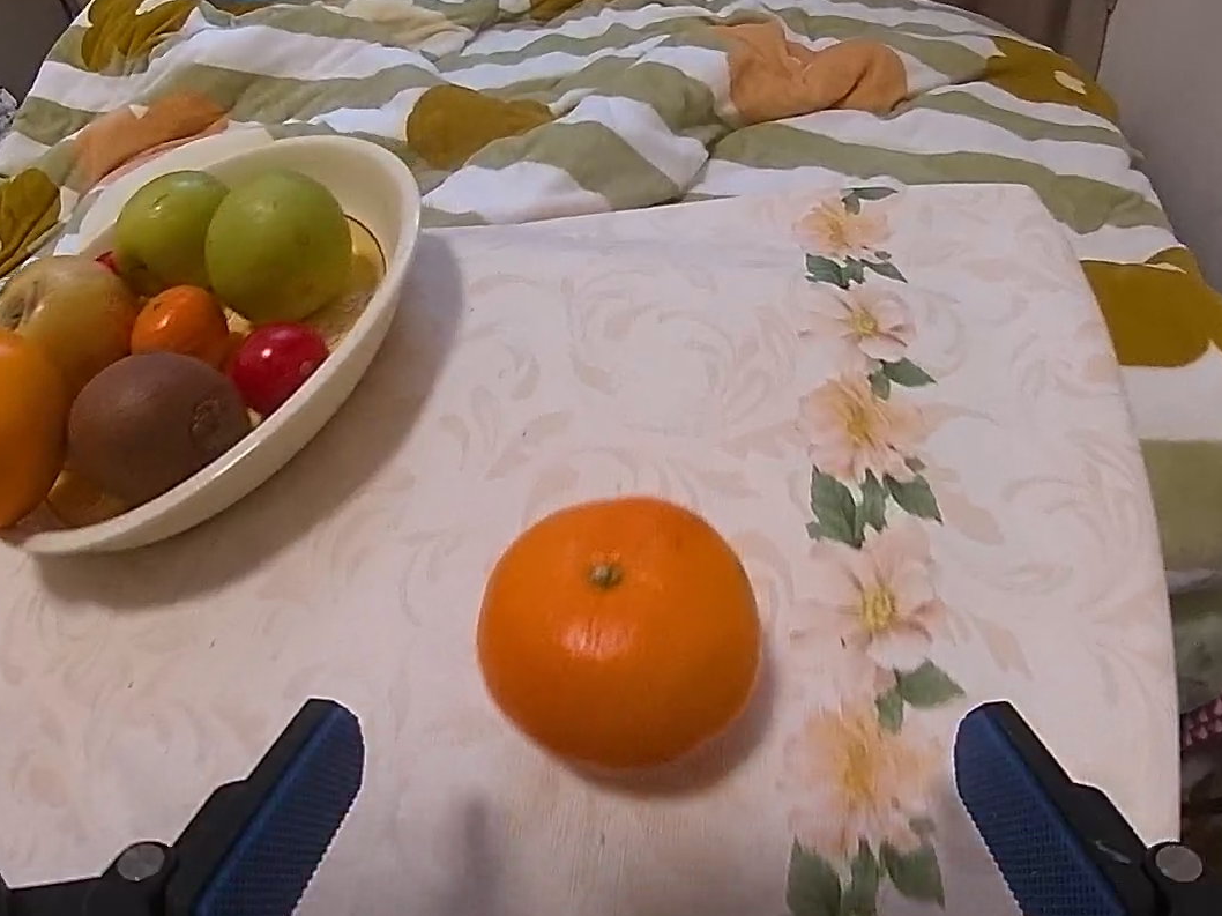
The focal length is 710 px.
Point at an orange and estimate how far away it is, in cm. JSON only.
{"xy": [617, 615], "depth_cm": 12.7}
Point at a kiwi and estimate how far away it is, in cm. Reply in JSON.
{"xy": [155, 416], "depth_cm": 14.9}
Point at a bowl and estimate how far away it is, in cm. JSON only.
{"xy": [373, 186], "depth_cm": 23.6}
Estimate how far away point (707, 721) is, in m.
0.13
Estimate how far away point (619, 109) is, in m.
0.54
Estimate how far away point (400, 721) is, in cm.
15.9
